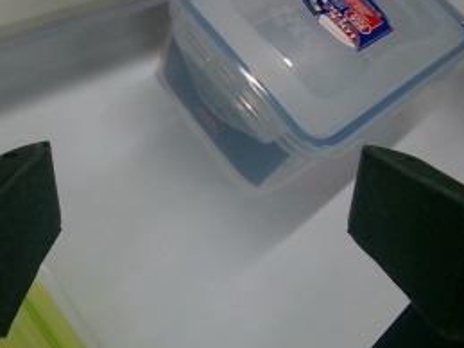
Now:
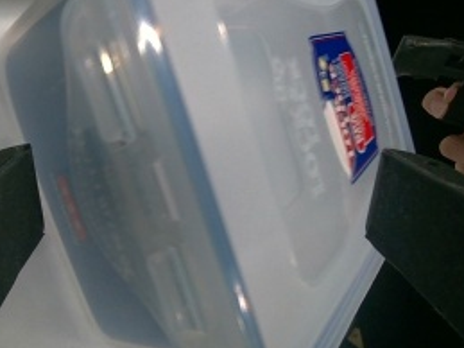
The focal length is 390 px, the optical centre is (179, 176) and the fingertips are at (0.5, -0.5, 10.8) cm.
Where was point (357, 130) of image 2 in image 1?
[358, 22]
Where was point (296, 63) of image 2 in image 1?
[289, 5]
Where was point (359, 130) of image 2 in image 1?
[361, 22]
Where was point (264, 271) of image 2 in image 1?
[285, 92]
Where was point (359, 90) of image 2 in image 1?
[358, 1]
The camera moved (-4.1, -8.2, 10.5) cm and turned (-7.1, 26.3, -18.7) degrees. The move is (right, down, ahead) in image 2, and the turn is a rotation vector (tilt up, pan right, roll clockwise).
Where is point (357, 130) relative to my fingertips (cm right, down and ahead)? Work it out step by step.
In image 1: (358, 22)
Lens distortion: small
Without the rotation = (358, 22) rotated by (7.1, -26.3, 18.7) degrees = (217, 20)
Parallax in x = 217 - 357 = -140 px
Pixels from centre = 217 - 179 = 38 px
Depth = (focal length * move right - pixels from centre * move ahead) / parallax = (390 * (-4.1) - 38 * 10.5) / (-140) = (-1599 - 399) / (-140) = -1998 / (-140) = 14.3 cm
Right of the camera = (x - centre x) * depth / focal length = (357 - 179) * 14.3 / 390 = 6.5 cm
Down from the camera = (y - centre y) * depth / focal length = (130 - 176) * 14.3 / 390 = -1.7 cm
From the fingertips = (right, down, depth) - fingertips = (6.5, -1.7, 14.3) - (0.5, -0.5, 10.8) = (6.0, -1.2, 3.5) cm
Would closing now pinch that exact spot? no
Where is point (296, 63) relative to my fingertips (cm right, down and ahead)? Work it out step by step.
In image 1: (289, 5)
Lens distortion: small
Without the rotation = (289, 5) rotated by (7.1, -26.3, 18.7) degrees = (168, -28)
Parallax in x = 168 - 296 = -128 px
Pixels from centre = 168 - 179 = -11 px
Depth = (focal length * move right - pixels from centre * move ahead) / parallax = (390 * (-4.1) - (-11) * 10.5) / (-128) = (-1599 - (-115.5)) / (-128) = -1483.5 / (-128) = 11.6 cm
Right of the camera = (x - centre x) * depth / focal length = (296 - 179) * 11.6 / 390 = 3.5 cm
Down from the camera = (y - centre y) * depth / focal length = (63 - 176) * 11.6 / 390 = -3.4 cm
From the fingertips = (right, down, depth) - fingertips = (3.5, -3.4, 11.6) - (0.5, -0.5, 10.8) = (3.0, -2.9, 0.8) cm
Would closing now pinch that exact spot? no
